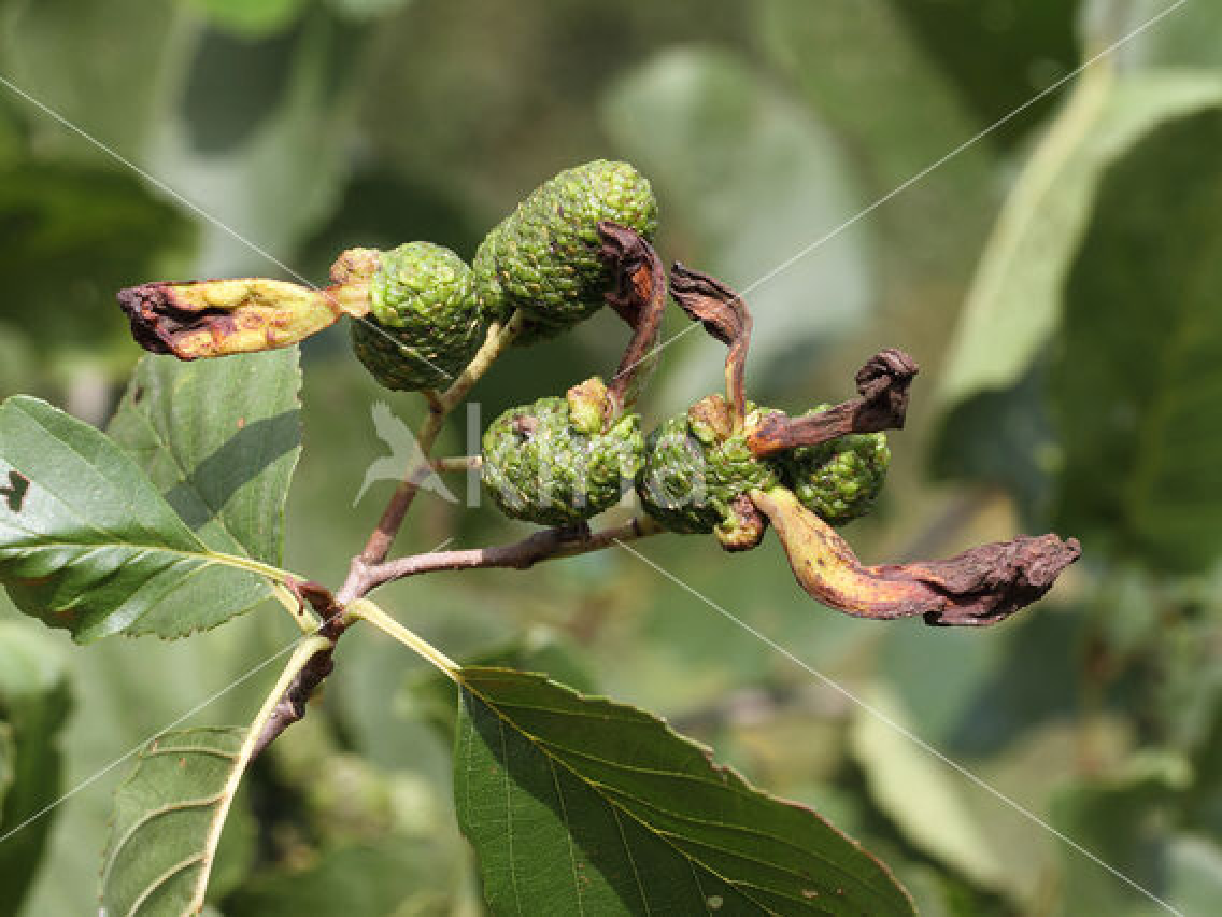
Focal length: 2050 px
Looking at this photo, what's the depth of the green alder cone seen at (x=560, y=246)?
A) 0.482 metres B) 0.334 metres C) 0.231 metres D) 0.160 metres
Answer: D
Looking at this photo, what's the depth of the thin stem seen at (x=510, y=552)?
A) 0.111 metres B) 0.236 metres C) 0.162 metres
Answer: C
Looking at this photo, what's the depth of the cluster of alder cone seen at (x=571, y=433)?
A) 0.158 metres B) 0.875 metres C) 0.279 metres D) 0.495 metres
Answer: A
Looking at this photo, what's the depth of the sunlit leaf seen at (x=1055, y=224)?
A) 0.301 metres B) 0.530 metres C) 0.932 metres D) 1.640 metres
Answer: A
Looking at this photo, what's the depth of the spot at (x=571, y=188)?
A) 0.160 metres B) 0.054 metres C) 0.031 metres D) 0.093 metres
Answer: A
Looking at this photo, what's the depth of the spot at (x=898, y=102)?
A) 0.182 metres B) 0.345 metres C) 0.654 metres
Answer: B
